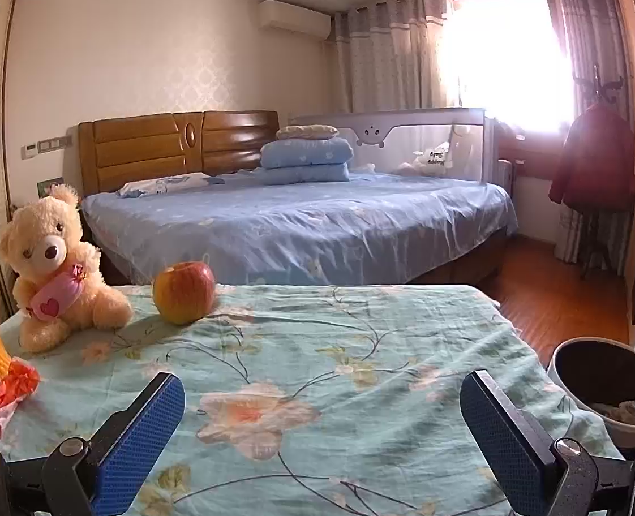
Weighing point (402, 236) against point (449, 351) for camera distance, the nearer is point (449, 351).
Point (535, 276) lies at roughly 1.83 metres from the camera.
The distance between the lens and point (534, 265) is 2.02 metres.
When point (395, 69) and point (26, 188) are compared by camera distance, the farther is point (395, 69).
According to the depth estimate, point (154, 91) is 2.27 metres from the camera.
